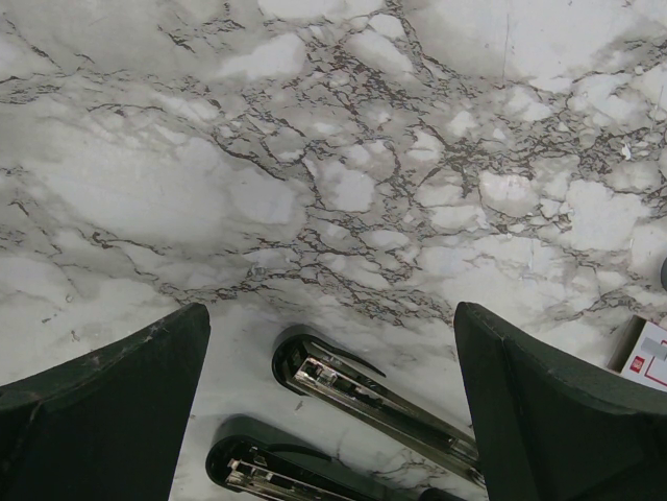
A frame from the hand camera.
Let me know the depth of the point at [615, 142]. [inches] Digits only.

10.2

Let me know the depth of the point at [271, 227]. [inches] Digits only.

8.8

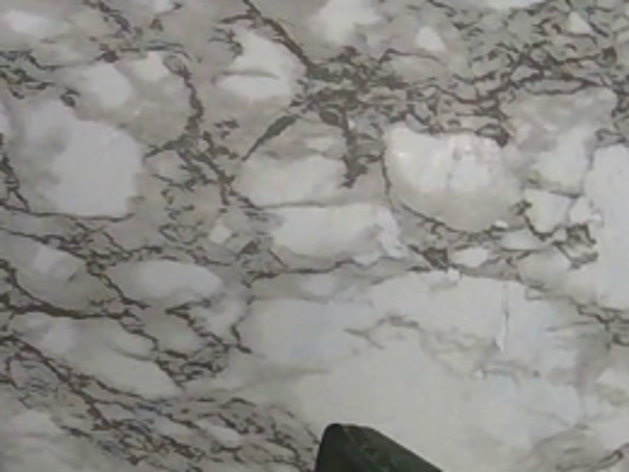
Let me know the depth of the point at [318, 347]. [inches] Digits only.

10.1

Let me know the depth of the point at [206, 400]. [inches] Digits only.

9.6

